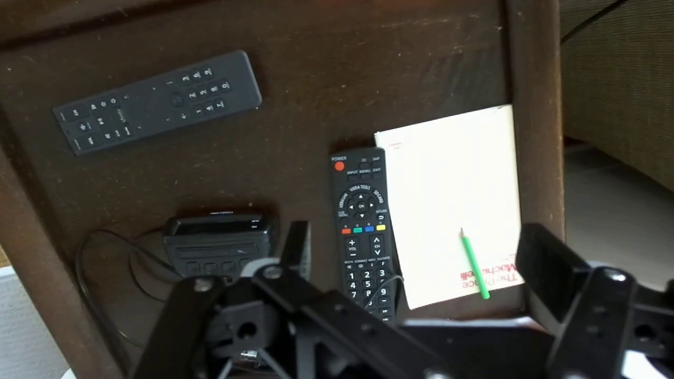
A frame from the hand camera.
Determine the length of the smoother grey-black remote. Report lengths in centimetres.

17.6cm

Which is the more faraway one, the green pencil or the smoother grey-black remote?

the green pencil

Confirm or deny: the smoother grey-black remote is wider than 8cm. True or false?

false

